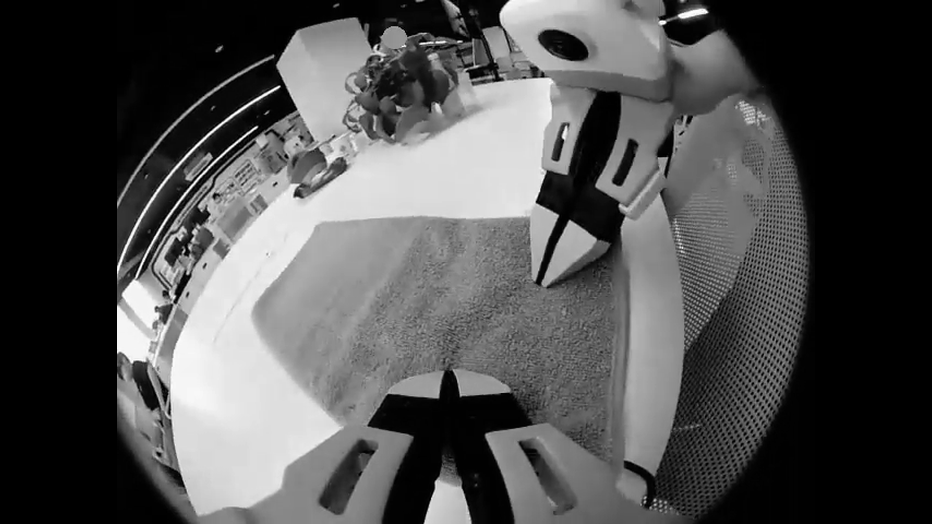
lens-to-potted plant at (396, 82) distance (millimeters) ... 437
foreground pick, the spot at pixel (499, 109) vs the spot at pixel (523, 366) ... spot at pixel (523, 366)
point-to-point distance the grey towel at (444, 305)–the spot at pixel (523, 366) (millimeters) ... 65
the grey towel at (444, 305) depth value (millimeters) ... 150
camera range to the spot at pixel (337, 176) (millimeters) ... 517
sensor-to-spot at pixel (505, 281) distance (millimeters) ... 150
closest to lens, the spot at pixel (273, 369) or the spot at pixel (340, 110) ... spot at pixel (273, 369)
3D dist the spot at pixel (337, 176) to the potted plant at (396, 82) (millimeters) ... 293
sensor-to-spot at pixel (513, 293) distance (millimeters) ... 143
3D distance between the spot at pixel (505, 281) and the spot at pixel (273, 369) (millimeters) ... 237
